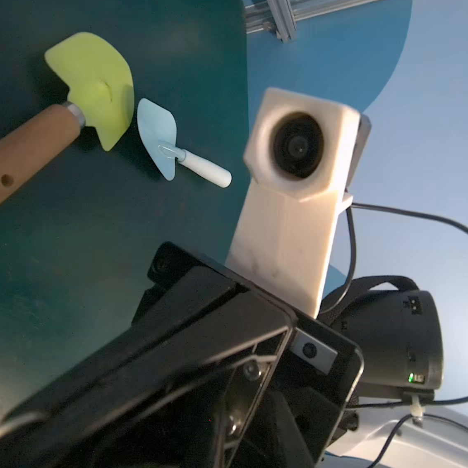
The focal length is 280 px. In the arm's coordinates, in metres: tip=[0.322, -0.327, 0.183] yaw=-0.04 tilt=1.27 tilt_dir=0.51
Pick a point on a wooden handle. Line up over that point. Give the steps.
Wooden handle: pixel (3, 166)
Going straight down, the gripper lands at: (242, 408)
Offset right in the picture ≈ 0.008 m, ignoring height (the point only appears left of the landing spot because of the viewpoint)
Offset up in the picture ≈ 0.096 m
Picture right, in the arm's axes = (cos(yaw), sin(yaw)) = (cos(-0.04), sin(-0.04)) = (0.999, -0.040)
Picture up, in the arm's axes = (-sin(yaw), cos(yaw)) = (0.040, 0.999)
Move = offset right × picture right + offset up × picture up = 0.008 × (0.999, -0.040) + 0.096 × (0.040, 0.999) = (0.012, 0.096) m
Target = tip + move = (0.322, -0.327) + (0.012, 0.096) = (0.334, -0.231) m
Distance to move = √(0.012² + 0.096²) = 0.097 m
Lined up to begin with (within 0.02 m)? 0.097 ≥ 0.02, so no
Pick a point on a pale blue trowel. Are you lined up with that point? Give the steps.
Pale blue trowel: pixel (155, 118)
Going straight down, the gripper lands at: (242, 408)
Offset right in the picture ≈ 0.143 m, ignoring height (the point only appears left of the landing spot because of the viewpoint)
Offset up in the picture ≈ 0.185 m
Picture right, in the arm's axes = (cos(yaw), sin(yaw)) = (cos(-0.04), sin(-0.04)) = (0.999, -0.040)
Picture up, in the arm's axes = (-sin(yaw), cos(yaw)) = (0.040, 0.999)
Move = offset right × picture right + offset up × picture up = 0.143 × (0.999, -0.040) + 0.185 × (0.040, 0.999) = (0.150, 0.179) m
Target = tip + move = (0.322, -0.327) + (0.150, 0.179) = (0.472, -0.148) m
Distance to move = √(0.150² + 0.179²) = 0.234 m
Lined up (within 0.02 m)? 0.234 ≥ 0.02, so no
